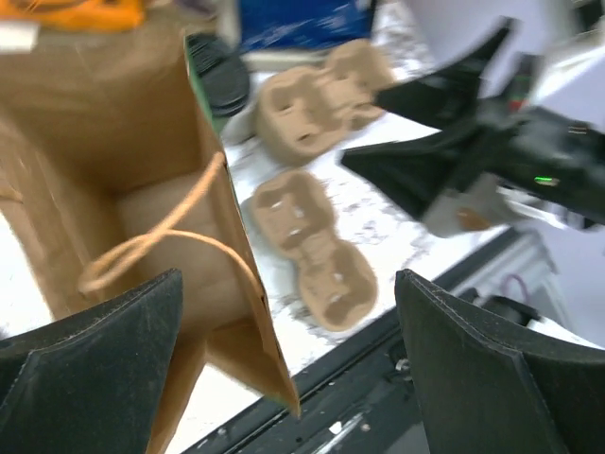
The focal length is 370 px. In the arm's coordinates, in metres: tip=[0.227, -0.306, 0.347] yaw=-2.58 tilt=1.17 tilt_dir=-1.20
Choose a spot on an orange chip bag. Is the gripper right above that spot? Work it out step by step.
Orange chip bag: at (106, 19)
Going straight down, the gripper lands at: (188, 310)
Offset right in the picture ~ -0.118 m
Offset up in the picture ~ 0.297 m
Picture right, in the arm's axes = (cos(yaw), sin(yaw)) = (cos(-2.58), sin(-2.58)) = (-0.846, -0.533)
Picture up, in the arm's axes = (-sin(yaw), cos(yaw)) = (0.533, -0.846)
Move = offset right * picture right + offset up * picture up = -0.118 * (-0.846, -0.533) + 0.297 * (0.533, -0.846) = (0.258, -0.188) m
Target = tip + move = (0.227, -0.306) + (0.258, -0.188) = (0.485, -0.494) m
Length of the move = sqrt(0.258**2 + (-0.188)**2) = 0.319 m
Lined up (within 0.02 m)? 0.319 >= 0.02, so no
